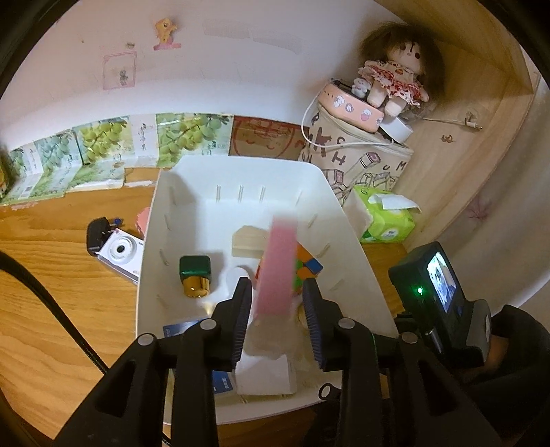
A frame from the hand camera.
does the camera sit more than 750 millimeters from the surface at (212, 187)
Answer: no
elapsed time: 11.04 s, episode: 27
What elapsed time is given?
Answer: 11.04 s
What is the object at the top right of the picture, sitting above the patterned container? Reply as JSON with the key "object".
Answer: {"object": "doll"}
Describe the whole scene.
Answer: A white bin holding several small items stands on a wooden table, with a dark gripper's two fingers extending over it from the bottom of the view. Patterned, floral-looking items line the back of the table, and a doll with brown hair sits at the top right. A black device with a round, lens-like front is to the right of the bin, and a few small black and white objects lie to its left.
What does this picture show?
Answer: A dark two-fingered gripper reaches over a white bin of assorted small items on a wooden table, with a doll and other objects nearby.
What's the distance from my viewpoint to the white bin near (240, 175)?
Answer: About 315 millimeters from the camera.
